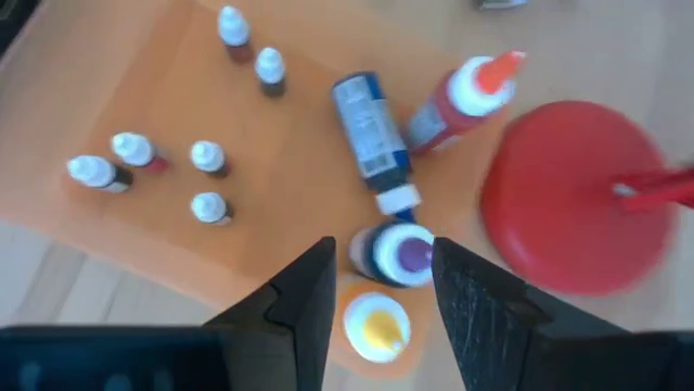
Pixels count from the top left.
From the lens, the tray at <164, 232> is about 23.4cm away.
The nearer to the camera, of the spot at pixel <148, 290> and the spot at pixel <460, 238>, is the spot at pixel <148, 290>.
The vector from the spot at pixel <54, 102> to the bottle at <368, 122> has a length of 21.2cm.
